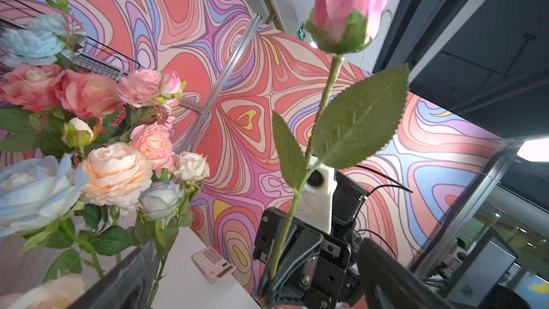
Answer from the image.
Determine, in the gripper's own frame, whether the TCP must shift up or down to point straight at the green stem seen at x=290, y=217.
Down
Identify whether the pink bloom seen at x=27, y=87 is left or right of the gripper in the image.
Left
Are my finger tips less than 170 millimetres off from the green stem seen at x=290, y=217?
Yes
